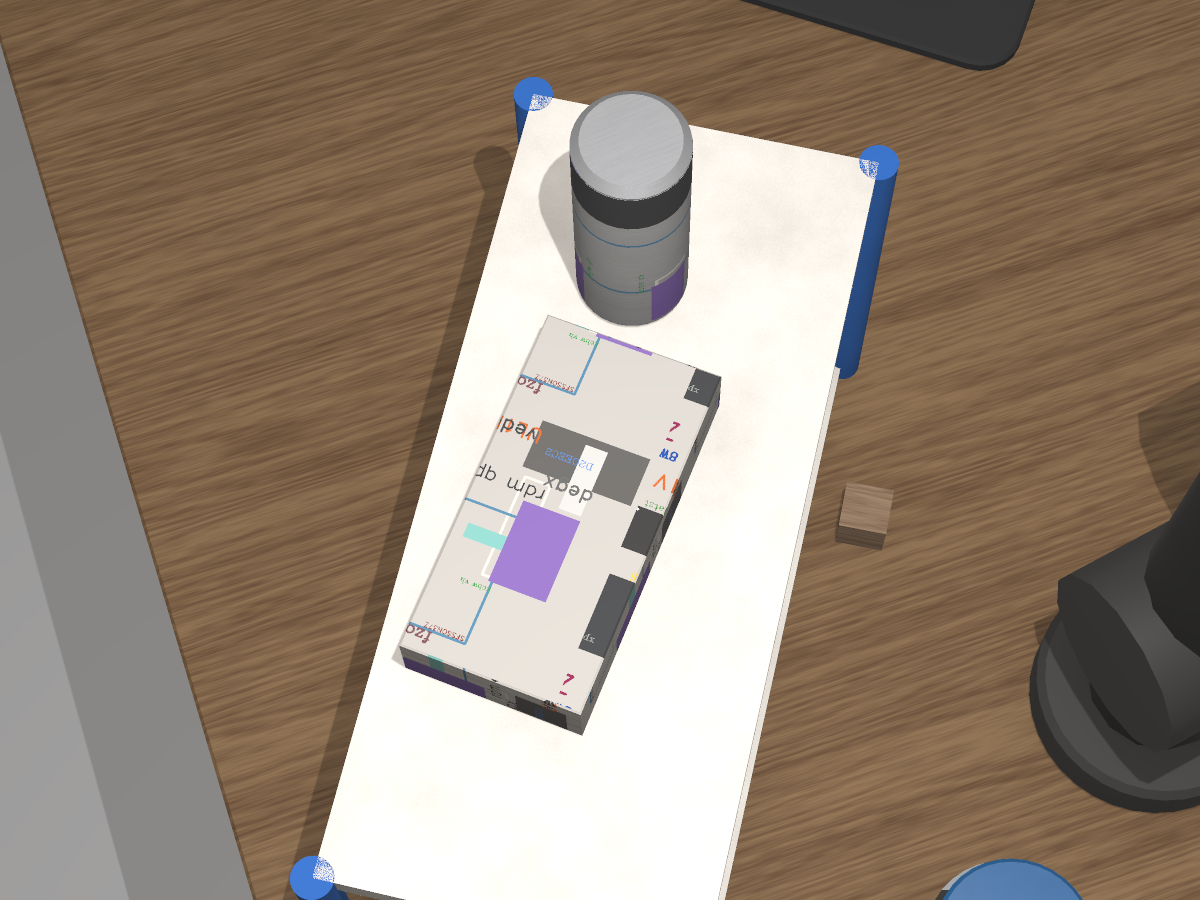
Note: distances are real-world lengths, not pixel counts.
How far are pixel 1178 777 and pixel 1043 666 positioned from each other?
0.09 meters

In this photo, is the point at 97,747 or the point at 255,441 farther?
the point at 97,747

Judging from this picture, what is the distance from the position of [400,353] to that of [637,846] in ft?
1.45

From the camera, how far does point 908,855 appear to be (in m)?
1.30

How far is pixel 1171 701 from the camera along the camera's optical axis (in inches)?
45.04

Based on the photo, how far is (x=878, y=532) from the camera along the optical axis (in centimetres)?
134.2

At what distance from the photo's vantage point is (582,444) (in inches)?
43.25

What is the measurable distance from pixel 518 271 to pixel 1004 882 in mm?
373

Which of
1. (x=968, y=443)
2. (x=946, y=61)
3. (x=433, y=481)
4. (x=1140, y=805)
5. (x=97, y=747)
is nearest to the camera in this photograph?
(x=433, y=481)

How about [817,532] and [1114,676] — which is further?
[817,532]

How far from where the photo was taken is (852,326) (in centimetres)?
134.0

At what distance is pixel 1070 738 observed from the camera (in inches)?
50.70

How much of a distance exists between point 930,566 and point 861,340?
5.18 inches

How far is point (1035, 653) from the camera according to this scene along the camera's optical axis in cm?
134.2

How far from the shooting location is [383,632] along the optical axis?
1103 mm

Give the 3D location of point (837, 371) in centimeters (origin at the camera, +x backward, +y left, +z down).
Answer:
(-139.3, -13.5, -4.5)

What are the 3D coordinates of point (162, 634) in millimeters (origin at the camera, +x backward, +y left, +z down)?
(-2275, 407, 172)
